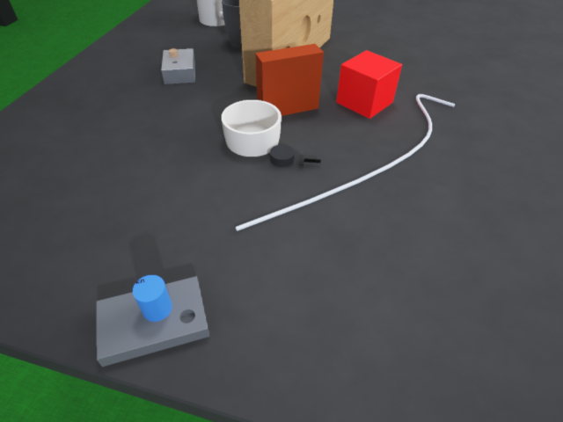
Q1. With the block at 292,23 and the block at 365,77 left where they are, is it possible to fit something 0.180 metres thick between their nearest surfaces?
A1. no

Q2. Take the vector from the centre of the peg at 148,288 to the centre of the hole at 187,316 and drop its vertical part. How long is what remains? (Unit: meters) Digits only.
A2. 0.028

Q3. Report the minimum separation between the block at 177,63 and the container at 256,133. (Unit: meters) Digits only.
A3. 0.140

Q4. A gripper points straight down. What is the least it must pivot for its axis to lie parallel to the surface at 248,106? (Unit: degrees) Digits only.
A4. 2

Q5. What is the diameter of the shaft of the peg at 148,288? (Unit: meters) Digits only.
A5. 0.025

